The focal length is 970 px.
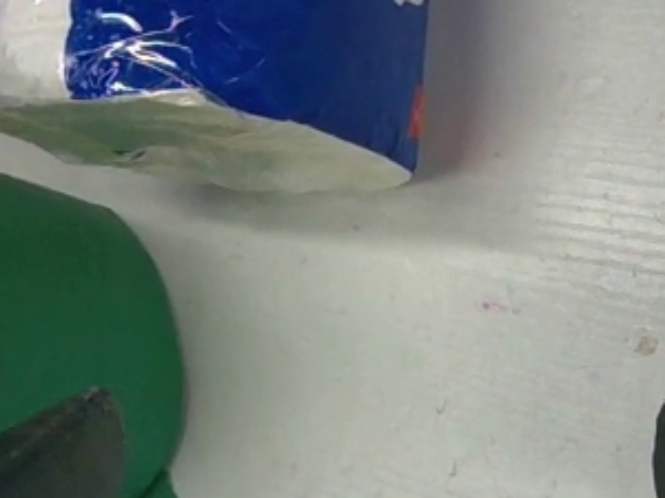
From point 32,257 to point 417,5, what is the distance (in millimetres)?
120

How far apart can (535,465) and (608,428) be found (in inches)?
0.87

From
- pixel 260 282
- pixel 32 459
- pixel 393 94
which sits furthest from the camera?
pixel 260 282

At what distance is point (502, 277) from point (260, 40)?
97 mm

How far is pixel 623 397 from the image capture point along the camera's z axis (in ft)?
0.777

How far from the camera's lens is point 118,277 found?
0.292 m

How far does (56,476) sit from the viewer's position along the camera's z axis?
0.403ft

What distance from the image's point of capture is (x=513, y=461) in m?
0.249

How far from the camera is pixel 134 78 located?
19.9 centimetres

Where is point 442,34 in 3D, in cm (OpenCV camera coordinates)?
(3.2, -6.1, 27.7)

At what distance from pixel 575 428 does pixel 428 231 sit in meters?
0.068

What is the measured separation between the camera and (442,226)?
26.9cm

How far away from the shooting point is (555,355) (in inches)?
9.74

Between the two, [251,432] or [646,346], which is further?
[251,432]

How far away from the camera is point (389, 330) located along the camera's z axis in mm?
273

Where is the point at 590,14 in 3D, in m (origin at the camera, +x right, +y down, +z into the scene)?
(0.069, -0.062, 0.255)

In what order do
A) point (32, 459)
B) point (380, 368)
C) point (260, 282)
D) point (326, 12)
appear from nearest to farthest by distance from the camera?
1. point (32, 459)
2. point (326, 12)
3. point (380, 368)
4. point (260, 282)

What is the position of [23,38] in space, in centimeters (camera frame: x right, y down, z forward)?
(-6.5, -4.4, 21.2)

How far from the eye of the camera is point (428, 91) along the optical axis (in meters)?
0.277

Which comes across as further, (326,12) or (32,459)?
(326,12)

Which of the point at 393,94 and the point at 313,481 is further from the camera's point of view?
the point at 313,481

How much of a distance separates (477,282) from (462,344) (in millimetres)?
17

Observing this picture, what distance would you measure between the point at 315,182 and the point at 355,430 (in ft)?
0.234
